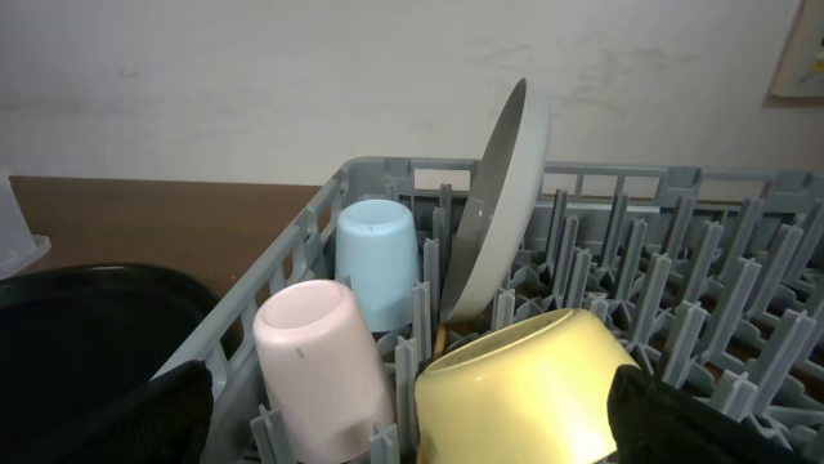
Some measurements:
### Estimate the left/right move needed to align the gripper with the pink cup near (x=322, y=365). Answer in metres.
Close to 0.044m to the left.

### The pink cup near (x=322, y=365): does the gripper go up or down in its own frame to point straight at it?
Go down.

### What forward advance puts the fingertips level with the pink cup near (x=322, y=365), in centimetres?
That'd be 9.3cm.

